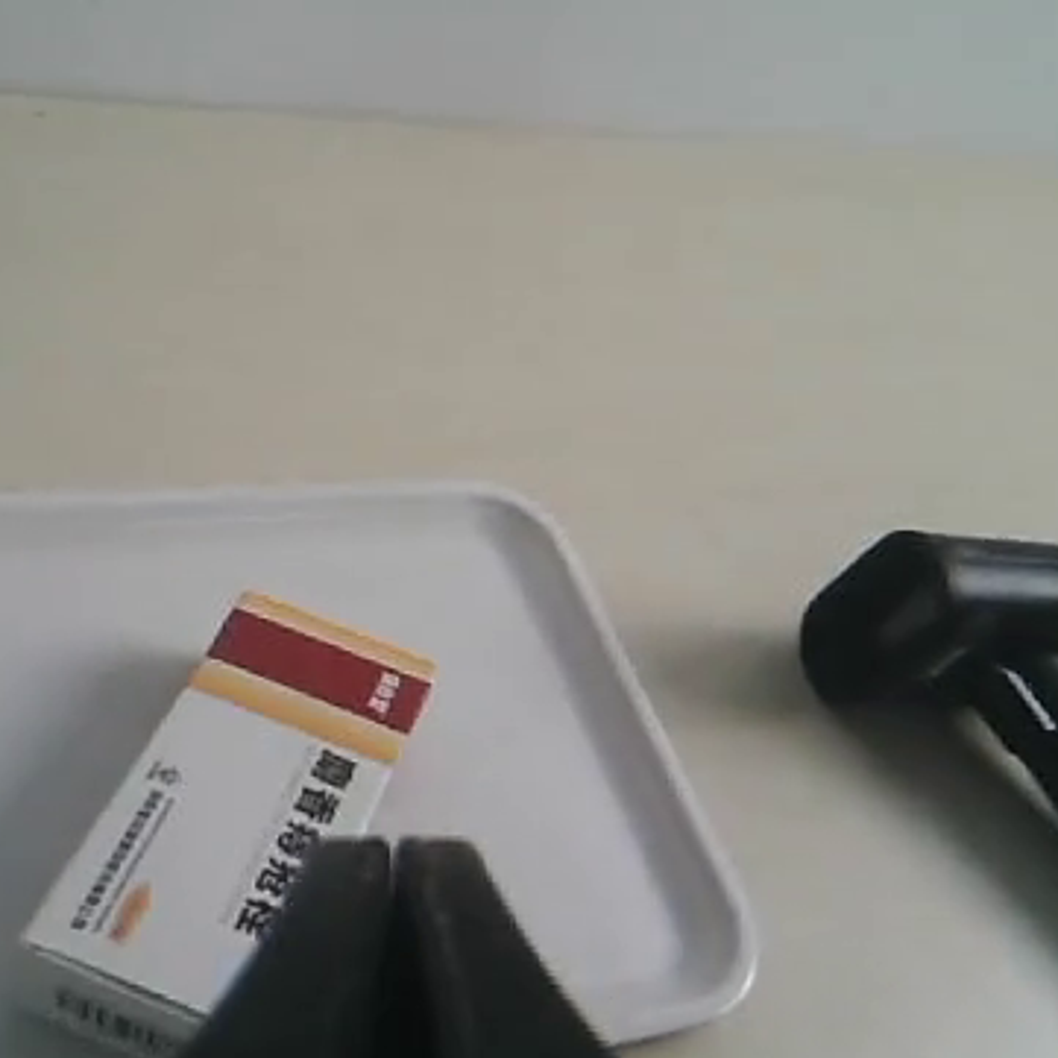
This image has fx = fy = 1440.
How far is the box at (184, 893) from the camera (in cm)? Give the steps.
True size ≈ 12.6 cm
Opposite edges: (91, 1038), (353, 633)
Apparent size = √((353 − 91)² + (1038 − 633)²) = 482 px
Depth = focal length × true size / apparent size = 1440 × 12.6 / 482 = 37.6 cm
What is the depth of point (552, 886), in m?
0.41
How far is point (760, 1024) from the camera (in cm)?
39.5
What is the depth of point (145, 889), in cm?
34.3
